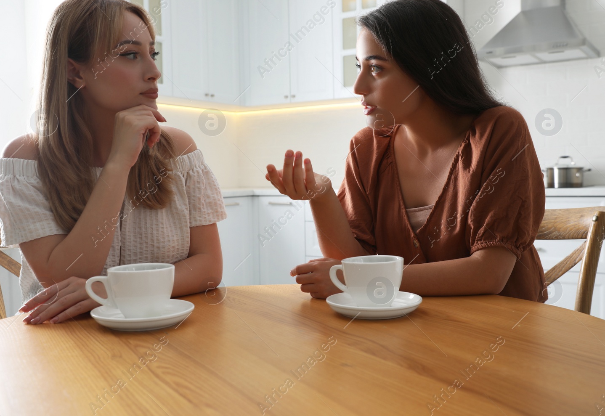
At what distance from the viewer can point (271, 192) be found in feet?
12.5

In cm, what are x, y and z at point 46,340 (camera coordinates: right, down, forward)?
(-36, 18, 74)

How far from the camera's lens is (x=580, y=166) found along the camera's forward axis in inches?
123

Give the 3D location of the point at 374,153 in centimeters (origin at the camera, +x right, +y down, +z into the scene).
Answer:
(20, -15, 146)

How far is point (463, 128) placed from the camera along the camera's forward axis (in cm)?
137

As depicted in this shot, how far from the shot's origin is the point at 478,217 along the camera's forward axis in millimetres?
1142

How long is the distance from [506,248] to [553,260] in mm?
1998

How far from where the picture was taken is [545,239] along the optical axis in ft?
4.35

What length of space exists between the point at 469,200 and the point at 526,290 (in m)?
0.24

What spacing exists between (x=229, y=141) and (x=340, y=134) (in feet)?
3.35

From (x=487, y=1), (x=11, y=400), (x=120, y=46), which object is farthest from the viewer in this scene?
(x=487, y=1)

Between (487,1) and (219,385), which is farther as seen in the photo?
(487,1)

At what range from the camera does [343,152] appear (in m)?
4.21

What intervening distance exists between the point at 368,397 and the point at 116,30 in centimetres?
106

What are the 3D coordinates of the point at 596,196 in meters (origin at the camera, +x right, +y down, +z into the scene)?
(1.49, -0.06, 2.70)

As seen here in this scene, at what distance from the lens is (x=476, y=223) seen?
1.14 meters

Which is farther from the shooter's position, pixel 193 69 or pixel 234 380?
pixel 193 69

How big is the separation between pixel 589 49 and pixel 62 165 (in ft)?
10.0

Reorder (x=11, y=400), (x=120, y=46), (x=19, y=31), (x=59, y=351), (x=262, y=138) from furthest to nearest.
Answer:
1. (x=262, y=138)
2. (x=19, y=31)
3. (x=120, y=46)
4. (x=59, y=351)
5. (x=11, y=400)

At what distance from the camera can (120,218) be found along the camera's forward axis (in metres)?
1.22

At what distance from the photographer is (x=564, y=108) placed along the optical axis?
11.1 ft

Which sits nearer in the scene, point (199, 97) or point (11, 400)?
point (11, 400)

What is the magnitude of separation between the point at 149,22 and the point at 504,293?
1083mm
